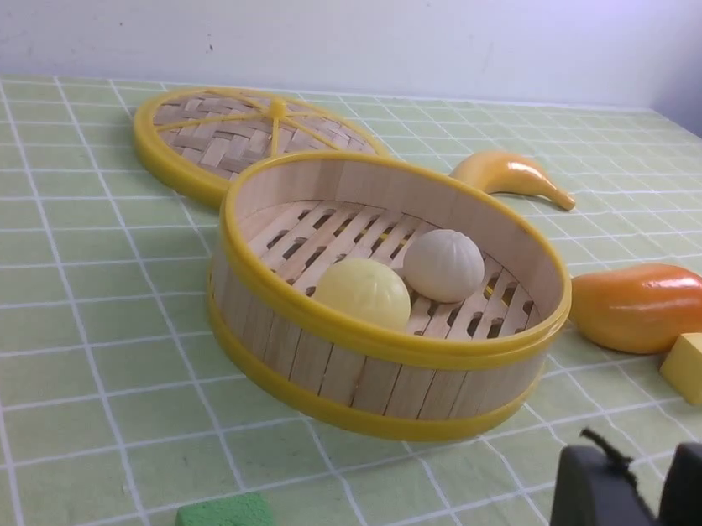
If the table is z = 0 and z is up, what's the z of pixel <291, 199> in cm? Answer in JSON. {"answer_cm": 3.3}
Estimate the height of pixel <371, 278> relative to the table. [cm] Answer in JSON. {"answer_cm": 6.3}
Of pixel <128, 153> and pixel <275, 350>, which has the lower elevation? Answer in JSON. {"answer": "pixel <128, 153>"}
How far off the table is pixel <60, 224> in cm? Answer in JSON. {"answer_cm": 0.0}
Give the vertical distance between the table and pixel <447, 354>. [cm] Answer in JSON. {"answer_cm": 6.2}
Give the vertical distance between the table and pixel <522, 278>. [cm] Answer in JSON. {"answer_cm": 4.1}
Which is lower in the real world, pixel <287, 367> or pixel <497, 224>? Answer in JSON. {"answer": "pixel <287, 367>"}
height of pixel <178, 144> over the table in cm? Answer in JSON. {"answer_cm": 2.0}
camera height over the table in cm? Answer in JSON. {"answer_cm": 28.1}
